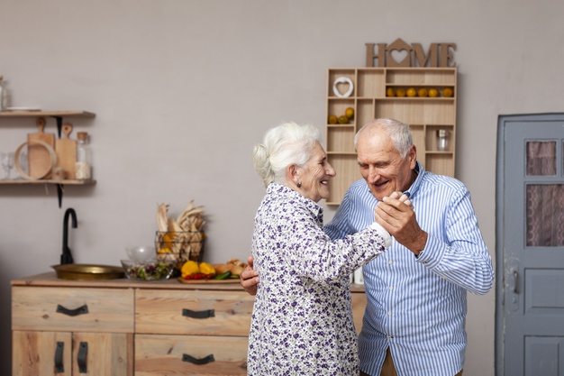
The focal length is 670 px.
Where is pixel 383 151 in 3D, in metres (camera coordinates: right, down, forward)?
(0.34, -0.12, 2.24)

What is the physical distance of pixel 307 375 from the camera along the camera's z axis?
2.06 m

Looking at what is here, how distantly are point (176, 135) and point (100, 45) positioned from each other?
2.59 ft

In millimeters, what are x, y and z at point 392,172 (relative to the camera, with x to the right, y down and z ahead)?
(372, -52, 2264)

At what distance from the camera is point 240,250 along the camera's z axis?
4.35 meters

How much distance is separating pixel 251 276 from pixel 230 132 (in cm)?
213

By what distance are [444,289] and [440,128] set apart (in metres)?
2.12

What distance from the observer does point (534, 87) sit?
13.7 feet

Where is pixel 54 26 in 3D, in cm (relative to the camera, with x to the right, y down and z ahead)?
(-152, -108, 448)

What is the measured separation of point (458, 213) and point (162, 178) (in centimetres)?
259

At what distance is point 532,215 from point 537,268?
0.33m

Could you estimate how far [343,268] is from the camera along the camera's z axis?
6.16 feet

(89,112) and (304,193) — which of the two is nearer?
(304,193)

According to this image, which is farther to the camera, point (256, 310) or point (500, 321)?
point (500, 321)

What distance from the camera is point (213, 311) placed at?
3785 mm

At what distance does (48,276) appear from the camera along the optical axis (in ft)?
13.6

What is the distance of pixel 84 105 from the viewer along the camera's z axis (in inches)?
175

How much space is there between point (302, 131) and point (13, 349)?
2.56 m

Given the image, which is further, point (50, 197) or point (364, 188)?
point (50, 197)

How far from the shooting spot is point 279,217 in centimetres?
206

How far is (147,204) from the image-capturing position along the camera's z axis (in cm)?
441
